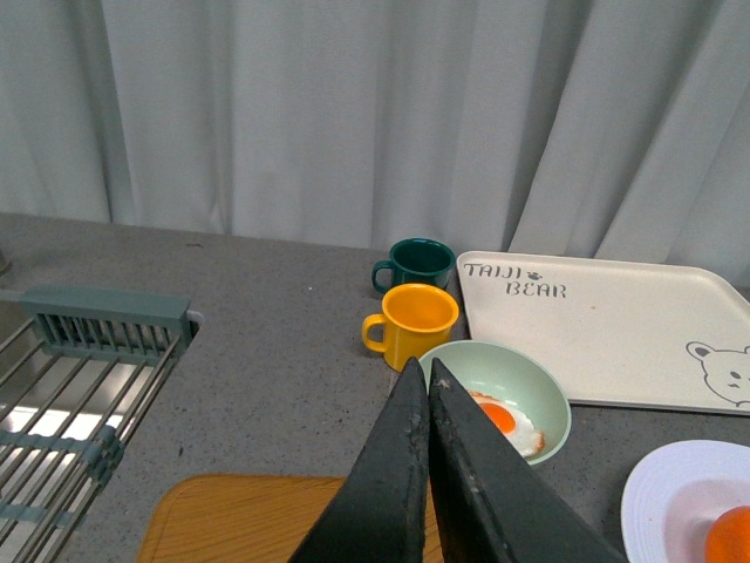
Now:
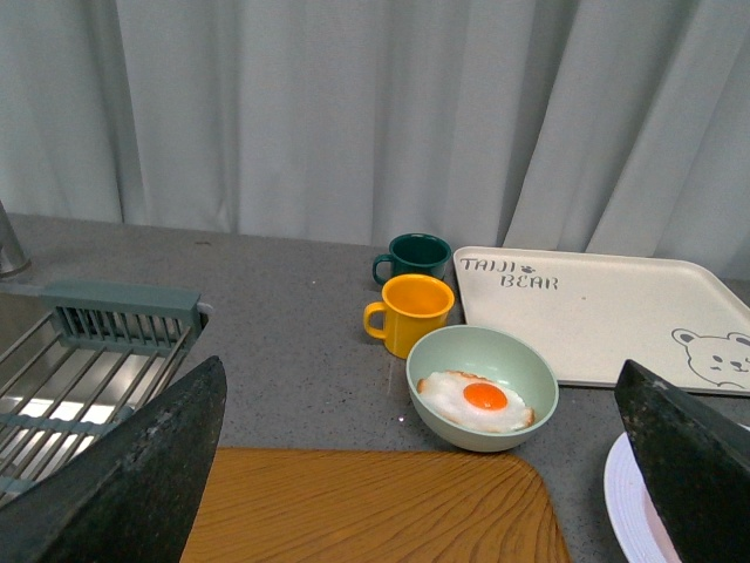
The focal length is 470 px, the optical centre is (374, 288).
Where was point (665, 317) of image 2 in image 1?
[678, 328]
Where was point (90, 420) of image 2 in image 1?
[72, 435]
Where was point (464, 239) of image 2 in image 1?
[468, 243]
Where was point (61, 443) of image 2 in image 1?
[40, 462]
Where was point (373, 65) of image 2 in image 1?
[374, 59]
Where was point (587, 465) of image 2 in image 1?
[600, 494]
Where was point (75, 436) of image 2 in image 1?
[55, 454]
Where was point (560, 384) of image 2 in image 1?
[571, 403]
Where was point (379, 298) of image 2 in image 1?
[378, 308]
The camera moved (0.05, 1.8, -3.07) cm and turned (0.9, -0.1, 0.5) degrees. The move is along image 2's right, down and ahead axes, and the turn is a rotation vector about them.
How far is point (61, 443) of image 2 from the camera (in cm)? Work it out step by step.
In image 1: (40, 462)
Lens distortion: small
Without the rotation = (40, 462) rotated by (-0.9, 0.1, -0.5) degrees = (41, 473)
Disparity in y = 473 - 443 = 30 px
Pixels from centre = 473 - 288 = 185 px
Depth = (focal length × move down - pixels from centre × move ahead) / disparity = (470 × 1.8 - 185 × (-3.07)) / 30 = (846 - (-567.95)) / 30 = 1413.95 / 30 = 47.1 cm
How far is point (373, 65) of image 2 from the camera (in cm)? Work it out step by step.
In image 1: (374, 59)
Lens distortion: small
Without the rotation = (374, 59) rotated by (-0.9, 0.1, -0.5) degrees = (373, 68)
Disparity in y = 68 - 65 = 3 px, too small to triangulate
Depth ≈ 57.5 cm
